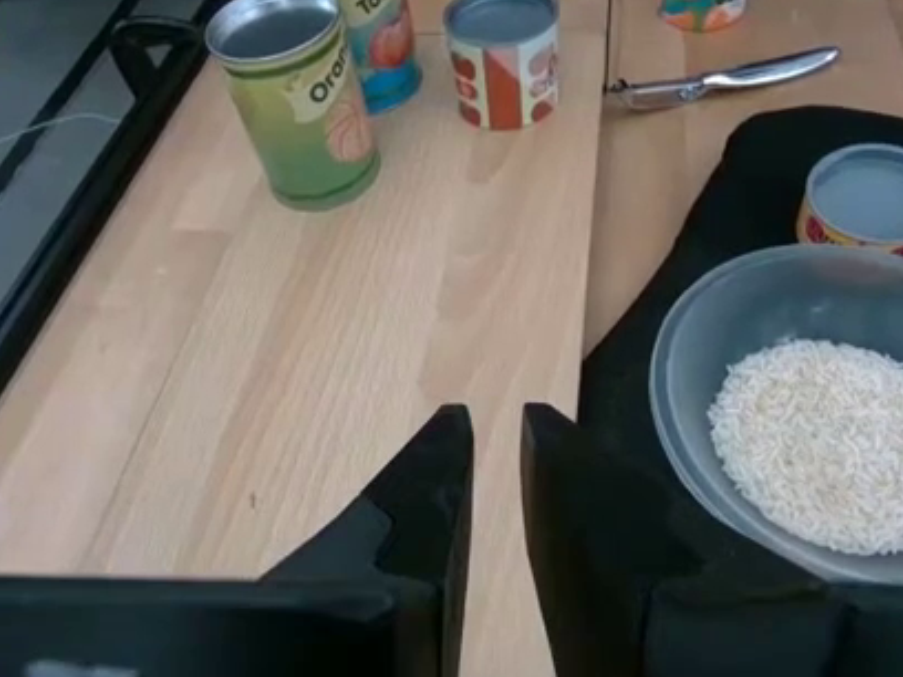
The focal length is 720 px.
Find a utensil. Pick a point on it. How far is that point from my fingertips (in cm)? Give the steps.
Where the fingertips would meet: at (491, 431), depth: about 11.0 cm
Utensil: at (656, 96), depth: about 47.4 cm
Ahead = object depth - fingertip depth = 47.4 - 11.0 = 36.4 cm
Right of the fingertips: about 14.4 cm
Down from the fingertips: about -15.9 cm
Total distance = sqrt(ahead^2 + right^2 + down^2) = sqrt(36.4^2 + 14.4^2 + (-15.9)^2) = 42.3 cm
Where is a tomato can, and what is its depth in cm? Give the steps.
Pixel: (499, 18)
Edges: (450, 55), (556, 55)
Size in pixels = 556 - 450 = 106 px
Physical size: about 5.9 cm
Distance from the camera = focal length * physical size / size in pixels = 720 * 5.9 / 106 = 40.1 cm
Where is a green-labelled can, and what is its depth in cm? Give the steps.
Pixel: (277, 45)
Edges: (241, 121), (355, 71)
Size in pixels = sqrt((355 - 241)^2 + (121 - 71)^2) = 124 px
Physical size: about 6.3 cm
Distance from the camera = focal length * physical size / size in pixels = 720 * 6.3 / 124 = 36.6 cm
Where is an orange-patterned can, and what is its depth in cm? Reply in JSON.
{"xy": [884, 200], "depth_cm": 34.7}
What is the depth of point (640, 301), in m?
0.38
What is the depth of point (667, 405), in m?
0.28
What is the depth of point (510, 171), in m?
0.40
